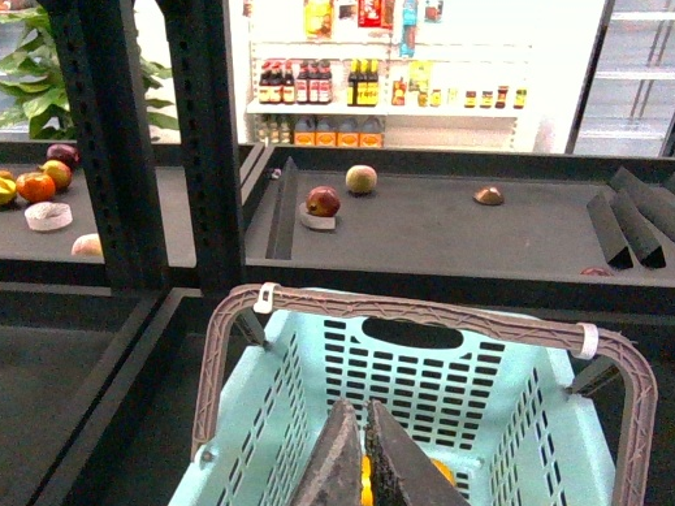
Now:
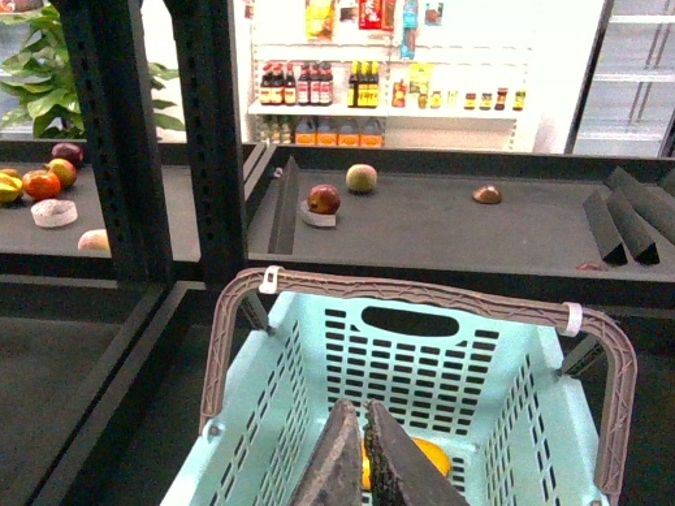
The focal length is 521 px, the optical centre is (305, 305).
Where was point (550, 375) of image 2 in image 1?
[560, 393]
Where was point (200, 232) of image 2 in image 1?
[196, 238]
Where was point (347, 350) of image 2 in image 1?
[348, 362]
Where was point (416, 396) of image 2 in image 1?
[419, 409]
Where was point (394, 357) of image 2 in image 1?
[396, 369]
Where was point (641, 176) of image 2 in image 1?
[645, 176]
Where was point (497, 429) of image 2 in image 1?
[503, 445]
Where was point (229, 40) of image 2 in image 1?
[224, 41]
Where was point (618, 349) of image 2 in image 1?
[636, 373]
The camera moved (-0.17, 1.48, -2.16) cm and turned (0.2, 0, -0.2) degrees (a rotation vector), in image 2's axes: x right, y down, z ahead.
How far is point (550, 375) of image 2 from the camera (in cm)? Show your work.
Same point in image 1: (560, 393)
Lens distortion: small
Corrected for the turn = (560, 393) rotated by (-0.2, 0, 0.2) degrees = (560, 396)
Parallax in y = 396 - 375 = 21 px
Pixels from centre = 396 - 305 = 91 px
Depth = (focal length × move down - pixels from centre × move ahead) / parallax = (521 × 1.48 - 91 × (-2.16)) / 21 = (771.08 - (-196.56)) / 21 = 967.64 / 21 = 46.1 cm
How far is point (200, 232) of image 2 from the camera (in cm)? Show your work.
Same point in image 1: (196, 238)
Lens distortion: small
Corrected for the turn = (196, 238) rotated by (-0.2, 0, 0.2) degrees = (196, 239)
Parallax in y = 239 - 232 = 7 px, too small to triangulate
Depth ≈ 82.0 cm
